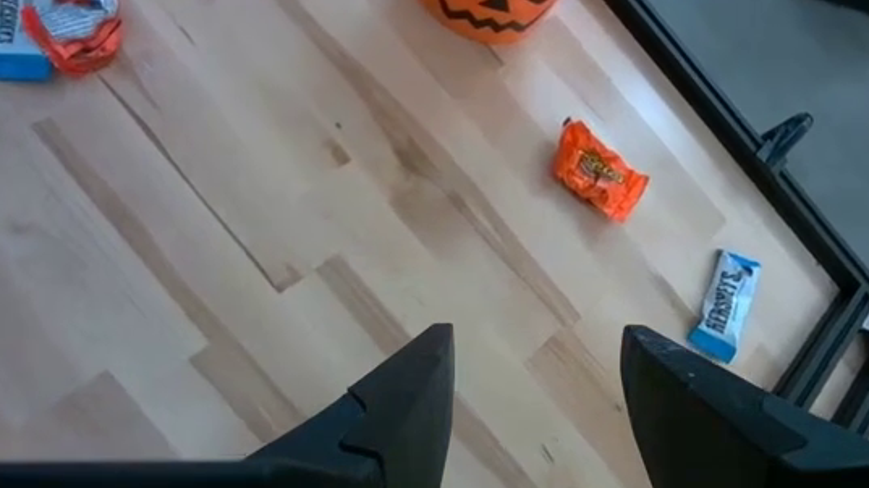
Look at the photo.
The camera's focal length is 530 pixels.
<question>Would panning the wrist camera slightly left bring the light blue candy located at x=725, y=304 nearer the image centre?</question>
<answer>No.</answer>
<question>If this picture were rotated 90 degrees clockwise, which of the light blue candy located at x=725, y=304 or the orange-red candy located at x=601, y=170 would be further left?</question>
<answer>The light blue candy.</answer>
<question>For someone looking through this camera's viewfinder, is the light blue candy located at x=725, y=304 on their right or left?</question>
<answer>Right.</answer>
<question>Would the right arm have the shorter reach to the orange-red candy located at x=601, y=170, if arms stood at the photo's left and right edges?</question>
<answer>Yes.</answer>
